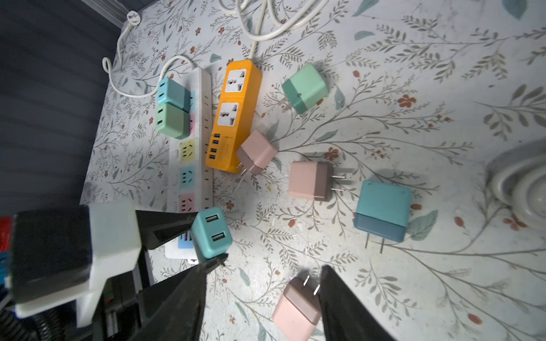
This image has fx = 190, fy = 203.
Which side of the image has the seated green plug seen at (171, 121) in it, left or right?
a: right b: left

b

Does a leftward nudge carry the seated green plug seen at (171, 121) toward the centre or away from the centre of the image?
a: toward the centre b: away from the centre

b

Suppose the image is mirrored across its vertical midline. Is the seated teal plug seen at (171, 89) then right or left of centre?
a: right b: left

a

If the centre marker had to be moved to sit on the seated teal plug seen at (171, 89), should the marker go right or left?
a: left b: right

a

